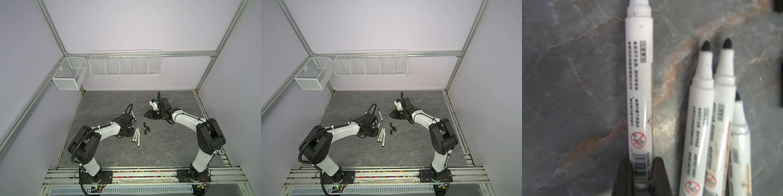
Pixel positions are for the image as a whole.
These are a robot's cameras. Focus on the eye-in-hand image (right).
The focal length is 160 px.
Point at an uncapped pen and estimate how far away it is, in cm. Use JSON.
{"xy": [639, 76], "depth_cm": 7.7}
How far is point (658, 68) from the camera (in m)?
0.093
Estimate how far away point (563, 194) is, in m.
0.094
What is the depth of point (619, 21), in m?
0.085
